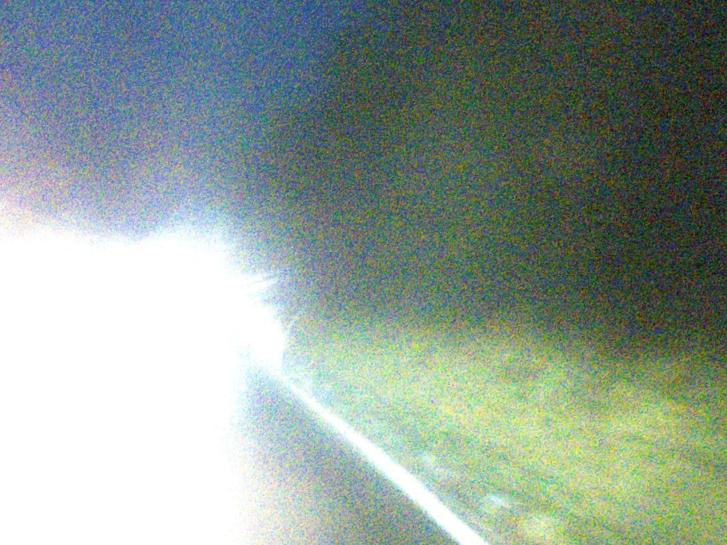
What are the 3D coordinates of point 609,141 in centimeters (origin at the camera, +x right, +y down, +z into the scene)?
(402, -204, 1966)

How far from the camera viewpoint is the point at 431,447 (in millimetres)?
13330

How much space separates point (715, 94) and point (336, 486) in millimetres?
9289

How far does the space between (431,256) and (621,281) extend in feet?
55.1

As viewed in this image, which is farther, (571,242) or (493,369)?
(571,242)

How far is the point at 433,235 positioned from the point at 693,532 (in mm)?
21185

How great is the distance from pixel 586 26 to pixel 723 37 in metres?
3.46

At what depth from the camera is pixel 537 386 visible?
16.5 meters

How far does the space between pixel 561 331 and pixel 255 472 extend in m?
8.21

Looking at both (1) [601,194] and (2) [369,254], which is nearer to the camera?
(1) [601,194]

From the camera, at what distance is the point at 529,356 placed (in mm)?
18087

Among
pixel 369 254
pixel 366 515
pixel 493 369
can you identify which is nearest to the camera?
pixel 366 515

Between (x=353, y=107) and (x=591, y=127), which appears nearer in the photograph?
(x=591, y=127)

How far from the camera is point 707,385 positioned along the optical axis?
11.7 meters

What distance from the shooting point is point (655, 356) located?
45.3ft

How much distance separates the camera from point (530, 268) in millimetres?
24715

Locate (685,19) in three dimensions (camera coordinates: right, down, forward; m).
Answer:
(4.18, -3.15, 15.78)

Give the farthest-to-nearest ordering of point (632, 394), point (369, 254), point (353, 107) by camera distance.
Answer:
point (353, 107)
point (369, 254)
point (632, 394)

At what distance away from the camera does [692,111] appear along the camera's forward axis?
16.0m

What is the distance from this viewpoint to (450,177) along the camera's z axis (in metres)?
27.8

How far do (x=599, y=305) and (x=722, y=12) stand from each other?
4536 mm

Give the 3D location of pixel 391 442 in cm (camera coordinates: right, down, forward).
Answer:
(33, 192, 1380)

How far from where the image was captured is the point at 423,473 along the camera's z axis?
11244mm
